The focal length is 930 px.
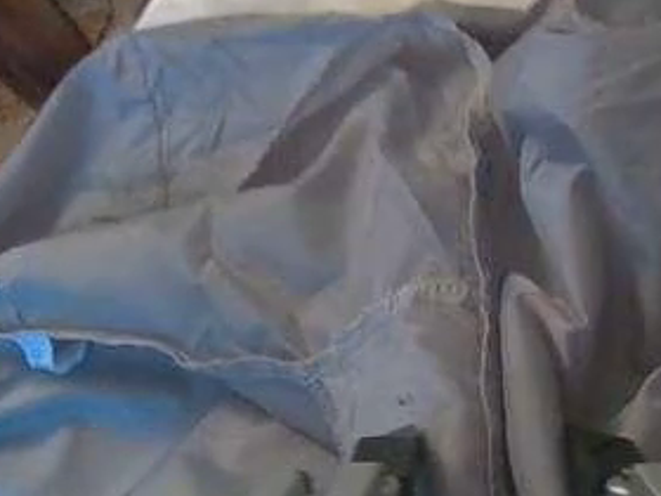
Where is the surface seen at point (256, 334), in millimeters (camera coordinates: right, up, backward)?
(-28, -33, -361)

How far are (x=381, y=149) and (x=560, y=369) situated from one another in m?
0.15

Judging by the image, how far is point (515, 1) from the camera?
0.52 meters

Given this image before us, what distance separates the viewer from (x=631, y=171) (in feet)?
0.82

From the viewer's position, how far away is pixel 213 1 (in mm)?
740

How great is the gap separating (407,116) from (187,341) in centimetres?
12.9

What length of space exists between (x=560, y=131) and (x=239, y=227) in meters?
0.16

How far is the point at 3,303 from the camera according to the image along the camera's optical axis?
43.2cm

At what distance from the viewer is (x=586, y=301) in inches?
9.55

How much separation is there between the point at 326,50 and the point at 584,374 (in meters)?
0.26

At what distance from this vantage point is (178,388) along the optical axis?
1.299 ft

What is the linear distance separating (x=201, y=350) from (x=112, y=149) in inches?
6.99

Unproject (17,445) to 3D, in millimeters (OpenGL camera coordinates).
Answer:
(-135, -86, -422)

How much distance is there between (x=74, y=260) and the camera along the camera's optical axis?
0.42 metres

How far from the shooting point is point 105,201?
0.50 metres

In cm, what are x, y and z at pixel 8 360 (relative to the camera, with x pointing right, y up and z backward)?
(-14.2, -5.0, -43.0)

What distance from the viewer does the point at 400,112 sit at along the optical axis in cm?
39.2
